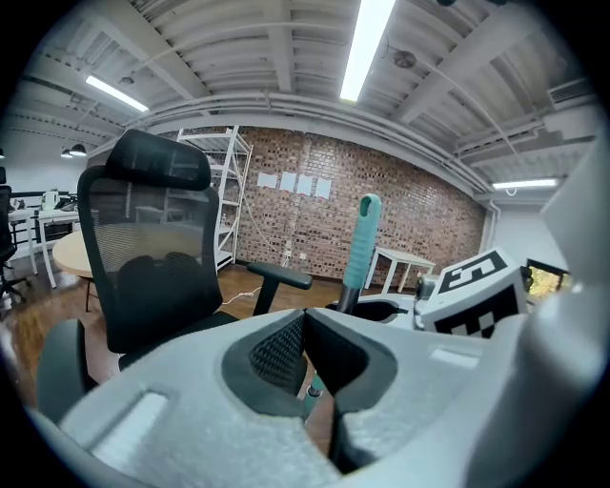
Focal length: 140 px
Give the depth of the point at column 310, row 181 relative to the camera. Answer: Roughly 2.20 meters.
Does the point at column 189, row 158 or the point at column 245, row 180 sit farther from the camera? Answer: The point at column 245, row 180.
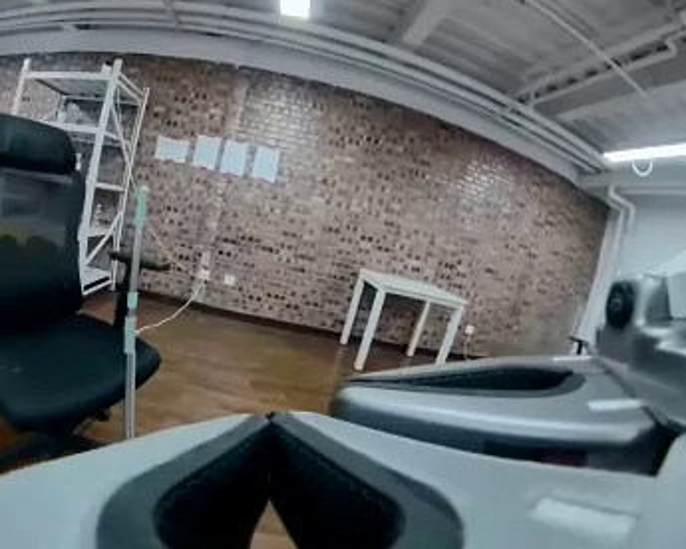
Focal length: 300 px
Give the depth of the point at column 327, row 116 relative to the camera. Answer: Roughly 2.67 meters.
Does the point at column 154, row 201 or the point at column 289, row 24 sit farther from the camera? Answer: The point at column 154, row 201.
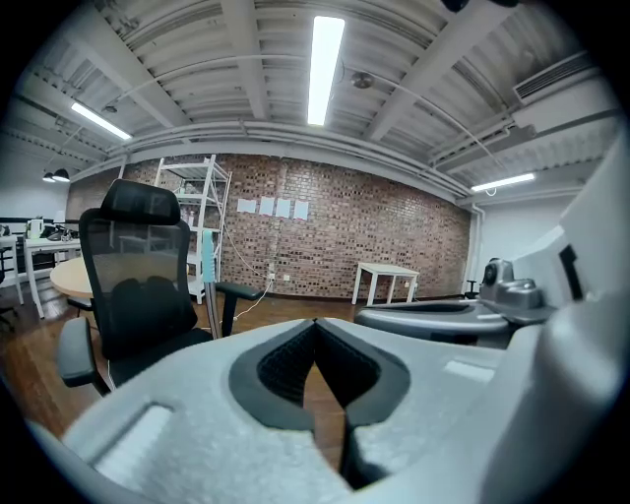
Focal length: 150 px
Give the depth of the point at column 281, row 300 relative to the camera. Answer: Roughly 2.37 meters.
